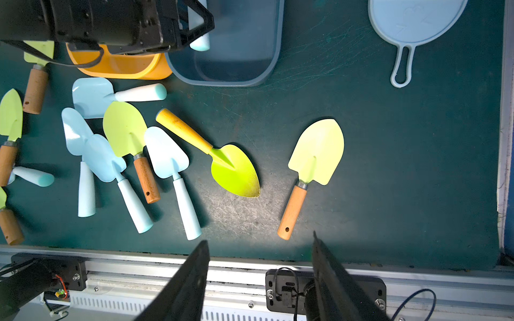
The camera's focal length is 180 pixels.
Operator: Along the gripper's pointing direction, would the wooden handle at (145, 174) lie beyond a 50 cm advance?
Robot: no
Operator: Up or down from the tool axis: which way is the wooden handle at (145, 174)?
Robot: down
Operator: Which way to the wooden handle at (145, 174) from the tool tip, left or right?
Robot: left
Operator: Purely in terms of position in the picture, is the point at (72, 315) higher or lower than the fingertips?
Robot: lower
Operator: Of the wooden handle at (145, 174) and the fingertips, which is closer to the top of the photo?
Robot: the wooden handle at (145, 174)
